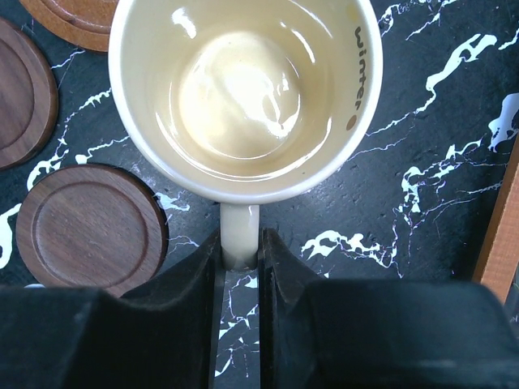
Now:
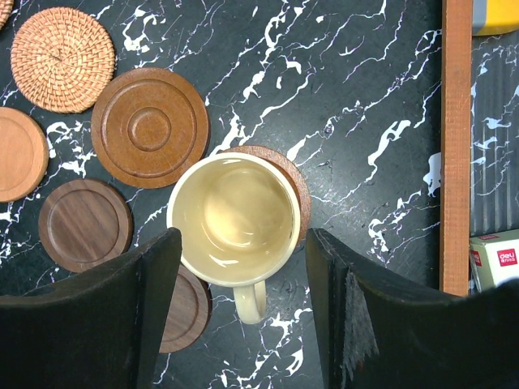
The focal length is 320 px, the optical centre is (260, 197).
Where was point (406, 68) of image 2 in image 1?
out of view
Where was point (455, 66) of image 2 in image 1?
out of view
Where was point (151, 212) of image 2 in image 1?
[92, 93]
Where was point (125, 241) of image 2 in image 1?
[42, 129]
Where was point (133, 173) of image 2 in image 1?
[68, 16]
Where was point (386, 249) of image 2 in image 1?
[418, 209]
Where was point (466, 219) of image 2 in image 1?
out of view
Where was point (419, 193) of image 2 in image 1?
[478, 143]
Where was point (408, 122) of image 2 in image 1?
[493, 40]
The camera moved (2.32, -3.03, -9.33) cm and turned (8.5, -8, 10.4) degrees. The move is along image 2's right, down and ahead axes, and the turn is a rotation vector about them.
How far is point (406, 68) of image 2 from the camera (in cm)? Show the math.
Match in image 1: out of view, so can't triangulate
Depth ≈ 28.4 cm
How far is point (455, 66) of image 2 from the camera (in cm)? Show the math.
Match in image 1: out of view, so can't triangulate
Depth ≈ 25.8 cm
